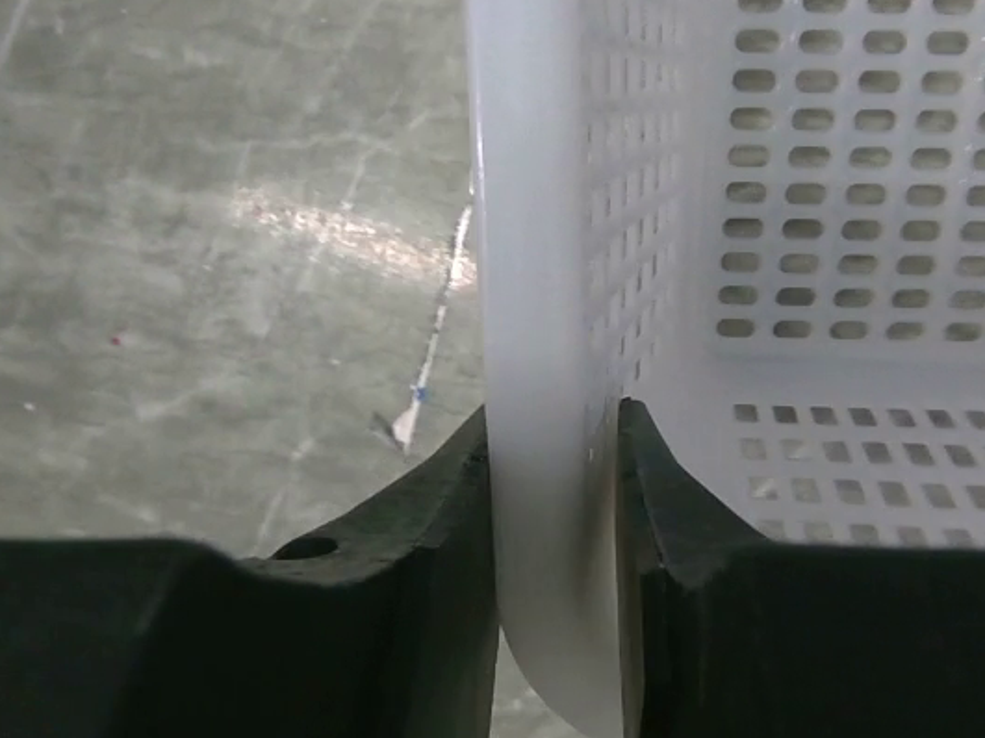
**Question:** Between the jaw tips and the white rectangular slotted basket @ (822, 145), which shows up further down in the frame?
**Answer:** the jaw tips

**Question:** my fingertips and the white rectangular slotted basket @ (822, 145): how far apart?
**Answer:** 3.9 in

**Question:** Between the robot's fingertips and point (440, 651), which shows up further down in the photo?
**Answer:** point (440, 651)

